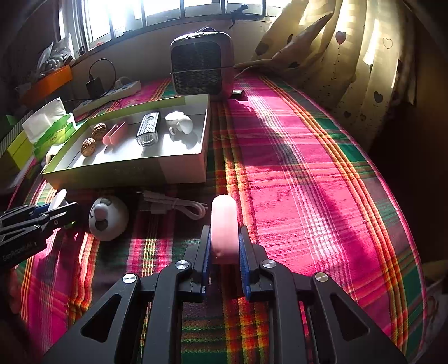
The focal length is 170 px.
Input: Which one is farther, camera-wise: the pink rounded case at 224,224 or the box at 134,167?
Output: The box is the more distant one.
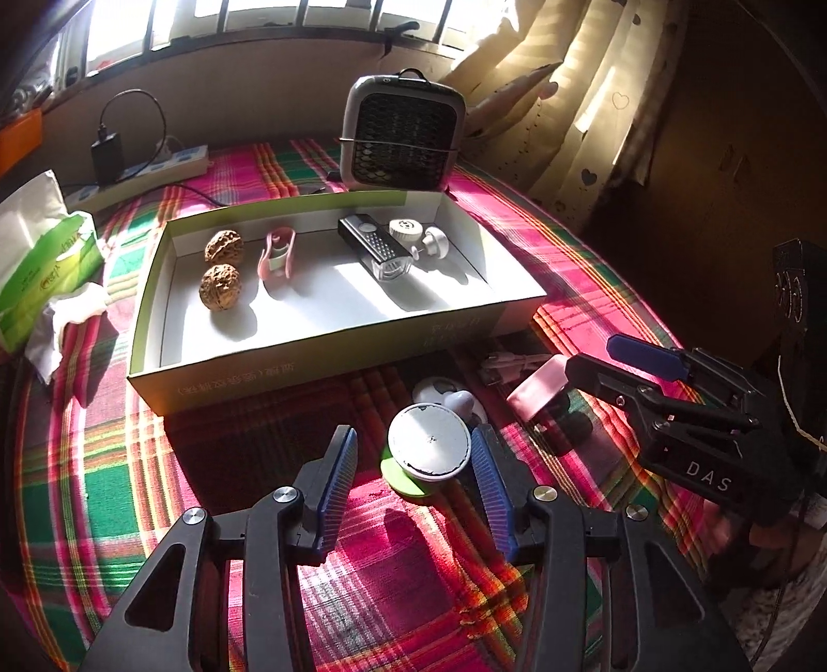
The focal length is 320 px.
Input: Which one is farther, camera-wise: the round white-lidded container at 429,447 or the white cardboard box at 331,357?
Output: The white cardboard box is the more distant one.
